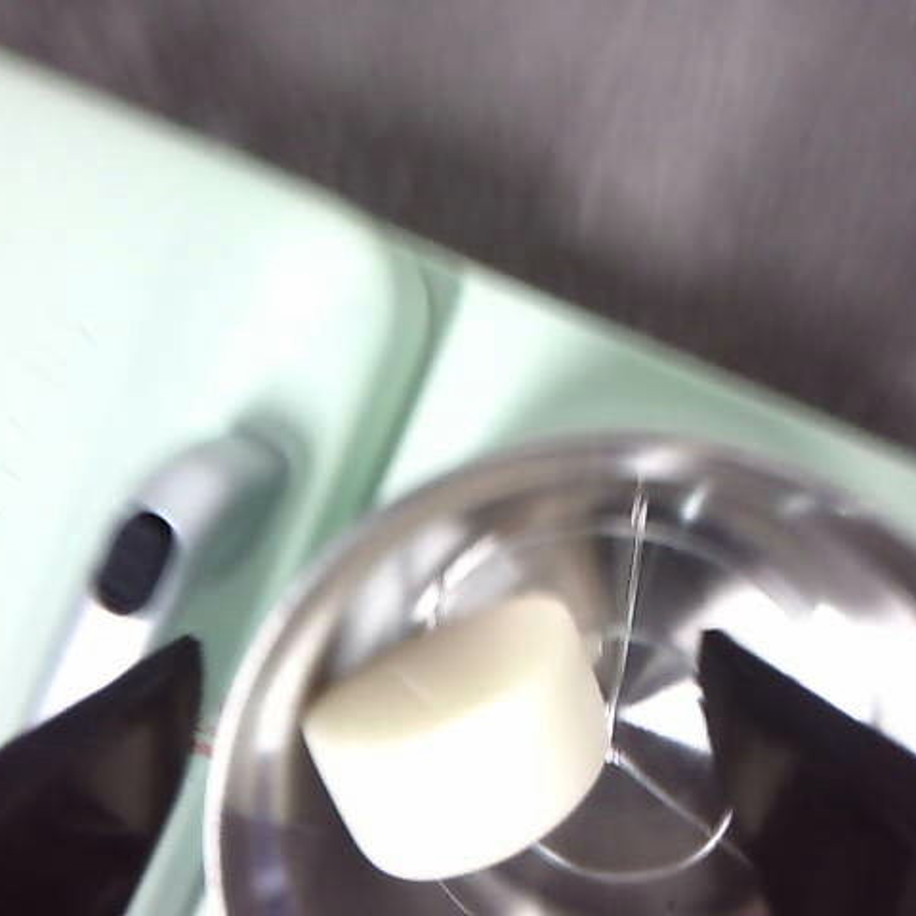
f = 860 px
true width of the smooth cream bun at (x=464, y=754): 5.8 cm
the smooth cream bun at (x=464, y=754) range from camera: 15.8 cm
